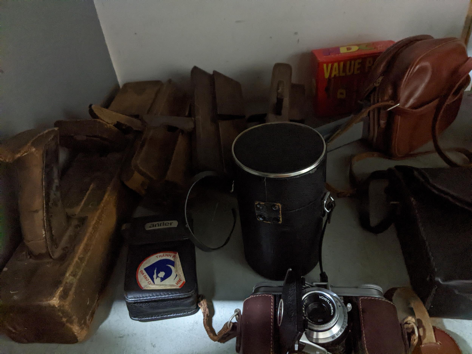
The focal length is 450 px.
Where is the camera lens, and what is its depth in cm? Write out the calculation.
Position in the image: (319, 308)
Edges: (303, 298), (333, 318)
Size in pixels = sqrt((333 - 303)**2 + (318 - 298)**2) = 36 px
True size ~ 3.0 cm
Depth = focal length * true size / size in pixels = 450 * 3.0 / 36 = 37.5 cm
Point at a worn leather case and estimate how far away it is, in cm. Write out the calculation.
Position in the image: (148, 246)
Edges: (156, 215), (162, 319)
Size in pixels = sqrt((162 - 156)**2 + (319 - 215)**2) = 104 px
True size ~ 11.3 cm
Depth = focal length * true size / size in pixels = 450 * 11.3 / 104 = 48.9 cm
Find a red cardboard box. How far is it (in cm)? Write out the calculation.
Position in the image: (342, 75)
Edges: (315, 114), (382, 40)
Size in pixels = sqrt((382 - 315)**2 + (114 - 40)**2) = 100 px
True size ~ 14.8 cm
Depth = focal length * true size / size in pixels = 450 * 14.8 / 100 = 66.6 cm
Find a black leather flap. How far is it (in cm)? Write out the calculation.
Position in the image: (155, 229)
Edges: (122, 232), (185, 226)
Size in pixels = sqrt((185 - 122)**2 + (232 - 226)**2) = 63 px
True size ~ 7.3 cm
Depth = focal length * true size / size in pixels = 450 * 7.3 / 63 = 52.1 cm
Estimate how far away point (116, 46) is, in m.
0.678
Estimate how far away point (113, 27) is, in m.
0.659
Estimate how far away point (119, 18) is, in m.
0.648
